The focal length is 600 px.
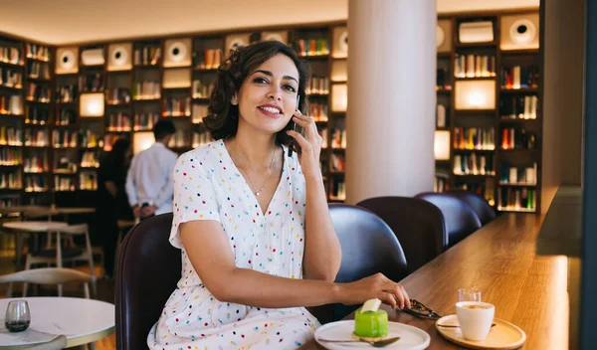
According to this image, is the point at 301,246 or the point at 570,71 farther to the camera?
the point at 570,71

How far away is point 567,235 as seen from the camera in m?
0.74

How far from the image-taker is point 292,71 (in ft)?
5.78

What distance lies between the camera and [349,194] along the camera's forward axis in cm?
416

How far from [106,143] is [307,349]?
29.6 ft

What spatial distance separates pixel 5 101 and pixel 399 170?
7.43 meters

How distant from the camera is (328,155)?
26.7ft

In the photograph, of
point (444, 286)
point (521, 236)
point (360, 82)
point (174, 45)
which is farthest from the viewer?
point (174, 45)

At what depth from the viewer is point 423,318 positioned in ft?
4.23

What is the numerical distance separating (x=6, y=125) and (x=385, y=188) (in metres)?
7.58

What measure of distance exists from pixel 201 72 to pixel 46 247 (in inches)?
131

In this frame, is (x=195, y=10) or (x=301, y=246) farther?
(x=195, y=10)

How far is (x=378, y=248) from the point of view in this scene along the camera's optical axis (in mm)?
2014

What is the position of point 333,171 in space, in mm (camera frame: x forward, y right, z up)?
(8070, 474, 47)

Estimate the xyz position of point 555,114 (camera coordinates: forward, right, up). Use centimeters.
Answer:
(396, 169, 40)

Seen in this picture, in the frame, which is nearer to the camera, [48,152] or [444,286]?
[444,286]

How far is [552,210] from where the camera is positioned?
3.24ft

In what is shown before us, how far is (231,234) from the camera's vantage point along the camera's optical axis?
5.14 ft

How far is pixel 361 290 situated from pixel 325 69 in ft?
23.8

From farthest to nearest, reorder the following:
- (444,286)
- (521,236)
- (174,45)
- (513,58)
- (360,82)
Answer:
(174,45) > (513,58) > (360,82) > (521,236) > (444,286)

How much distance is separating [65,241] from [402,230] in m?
6.54

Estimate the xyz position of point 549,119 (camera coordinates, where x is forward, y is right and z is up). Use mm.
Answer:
(4246, 1773, 390)

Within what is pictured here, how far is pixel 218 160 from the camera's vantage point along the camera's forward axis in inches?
65.1
